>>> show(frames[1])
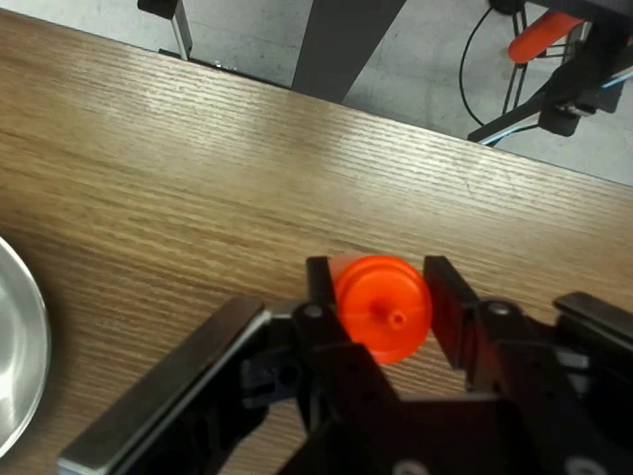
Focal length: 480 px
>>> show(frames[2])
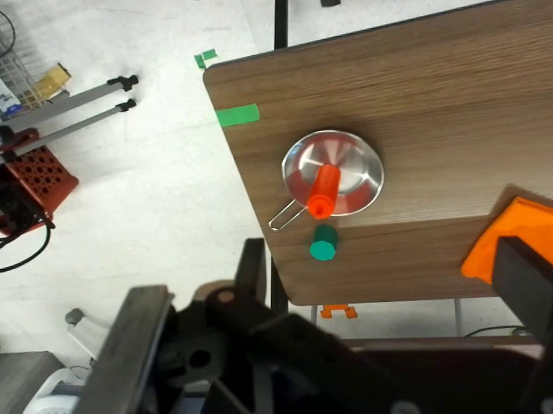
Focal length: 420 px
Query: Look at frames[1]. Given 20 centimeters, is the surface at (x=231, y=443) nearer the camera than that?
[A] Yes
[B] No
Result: [A] Yes
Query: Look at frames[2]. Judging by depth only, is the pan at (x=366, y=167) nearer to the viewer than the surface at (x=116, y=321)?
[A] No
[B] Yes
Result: [A] No
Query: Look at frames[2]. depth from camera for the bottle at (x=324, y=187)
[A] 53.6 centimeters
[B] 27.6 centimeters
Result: [A] 53.6 centimeters
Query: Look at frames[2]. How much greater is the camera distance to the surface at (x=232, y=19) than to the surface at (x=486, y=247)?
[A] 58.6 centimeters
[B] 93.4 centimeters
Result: [A] 58.6 centimeters
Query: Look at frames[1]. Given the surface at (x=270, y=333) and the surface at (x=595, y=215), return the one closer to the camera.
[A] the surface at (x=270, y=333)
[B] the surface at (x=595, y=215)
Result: [A] the surface at (x=270, y=333)
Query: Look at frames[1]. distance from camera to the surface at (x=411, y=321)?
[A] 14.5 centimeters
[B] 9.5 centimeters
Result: [A] 14.5 centimeters
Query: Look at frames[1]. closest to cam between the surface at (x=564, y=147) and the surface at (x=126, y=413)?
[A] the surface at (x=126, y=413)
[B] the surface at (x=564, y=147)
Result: [A] the surface at (x=126, y=413)
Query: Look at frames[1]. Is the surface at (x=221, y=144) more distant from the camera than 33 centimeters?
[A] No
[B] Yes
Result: [A] No
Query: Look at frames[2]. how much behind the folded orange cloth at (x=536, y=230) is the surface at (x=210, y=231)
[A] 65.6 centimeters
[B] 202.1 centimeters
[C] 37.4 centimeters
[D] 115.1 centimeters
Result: [D] 115.1 centimeters
